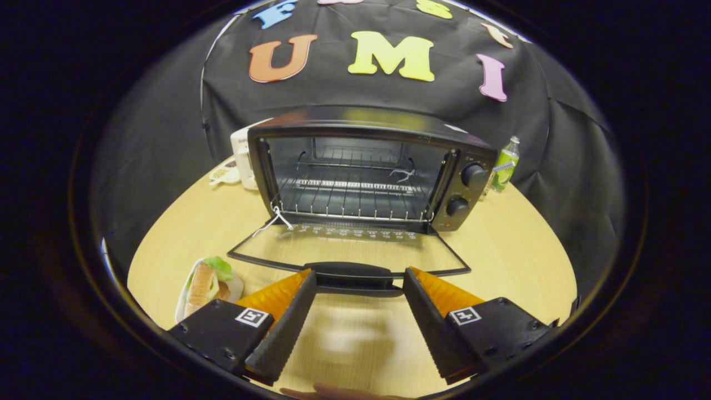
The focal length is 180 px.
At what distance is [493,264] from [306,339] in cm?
30.4

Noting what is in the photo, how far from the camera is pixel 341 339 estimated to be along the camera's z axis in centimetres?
14.8

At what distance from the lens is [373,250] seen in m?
0.264

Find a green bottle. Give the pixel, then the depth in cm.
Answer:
(505, 167), 29.3 cm

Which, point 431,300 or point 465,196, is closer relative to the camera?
point 431,300

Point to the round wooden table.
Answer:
(516, 261)

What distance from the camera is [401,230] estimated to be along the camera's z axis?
0.297m

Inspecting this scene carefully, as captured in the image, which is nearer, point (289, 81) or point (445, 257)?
point (445, 257)

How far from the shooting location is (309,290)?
0.394ft

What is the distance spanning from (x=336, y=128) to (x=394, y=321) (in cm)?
25.5

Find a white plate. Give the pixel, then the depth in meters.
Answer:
(235,288), 0.171 meters

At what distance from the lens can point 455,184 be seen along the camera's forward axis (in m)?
0.212

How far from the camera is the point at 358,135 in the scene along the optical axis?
6.59 inches

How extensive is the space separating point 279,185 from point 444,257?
0.286 metres

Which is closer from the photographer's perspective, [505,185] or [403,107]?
[505,185]

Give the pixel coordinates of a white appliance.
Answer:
(242, 156)

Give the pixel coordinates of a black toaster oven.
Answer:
(366, 167)

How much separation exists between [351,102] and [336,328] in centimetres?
71.6

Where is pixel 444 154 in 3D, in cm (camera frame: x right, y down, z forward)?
(10.5, -7.4, 20.0)

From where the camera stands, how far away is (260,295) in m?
0.091

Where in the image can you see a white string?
[278, 212]

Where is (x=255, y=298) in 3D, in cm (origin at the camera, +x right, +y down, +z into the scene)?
(-6.5, 6.6, 8.6)

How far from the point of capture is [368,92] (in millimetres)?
540
